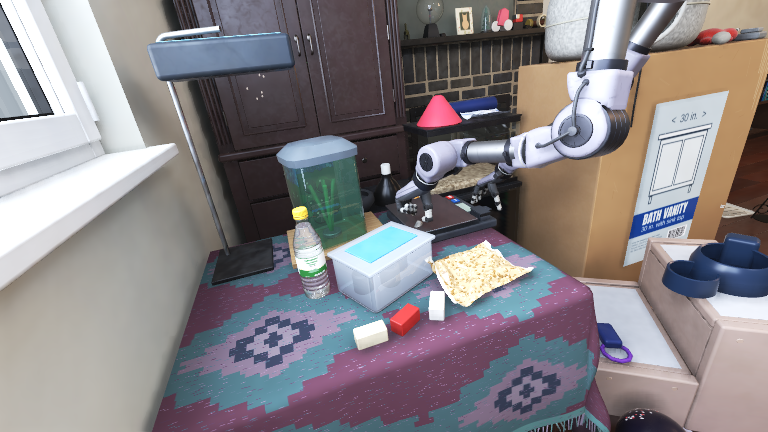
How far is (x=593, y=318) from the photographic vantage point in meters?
0.722

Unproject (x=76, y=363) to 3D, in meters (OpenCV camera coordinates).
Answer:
(-0.393, 0.189, 0.421)

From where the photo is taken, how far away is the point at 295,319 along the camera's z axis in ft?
2.327

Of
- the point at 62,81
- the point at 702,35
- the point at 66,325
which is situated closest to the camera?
the point at 66,325

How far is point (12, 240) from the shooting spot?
0.303 meters

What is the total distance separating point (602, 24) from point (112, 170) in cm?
83.3

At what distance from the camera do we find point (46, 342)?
15.08 inches

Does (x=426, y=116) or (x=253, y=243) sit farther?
(x=426, y=116)

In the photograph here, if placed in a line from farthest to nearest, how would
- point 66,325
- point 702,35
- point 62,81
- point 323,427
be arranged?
point 702,35 > point 62,81 > point 323,427 > point 66,325

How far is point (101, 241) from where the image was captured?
53.6cm

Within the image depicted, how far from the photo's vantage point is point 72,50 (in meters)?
0.707

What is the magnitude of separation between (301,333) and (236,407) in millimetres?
171

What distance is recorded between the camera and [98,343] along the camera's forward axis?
47.1 centimetres

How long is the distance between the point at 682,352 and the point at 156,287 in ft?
4.504

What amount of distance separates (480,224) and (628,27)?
58.3 cm

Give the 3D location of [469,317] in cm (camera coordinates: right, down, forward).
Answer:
(17.0, 20.2, 65.7)

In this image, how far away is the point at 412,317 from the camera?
640mm

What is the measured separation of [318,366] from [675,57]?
58.79 inches

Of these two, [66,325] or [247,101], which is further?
[247,101]

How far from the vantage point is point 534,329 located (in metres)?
0.668

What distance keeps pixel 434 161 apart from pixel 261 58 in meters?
0.464

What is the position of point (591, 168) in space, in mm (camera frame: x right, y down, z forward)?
(771, -177, 1224)

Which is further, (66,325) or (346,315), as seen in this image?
(346,315)
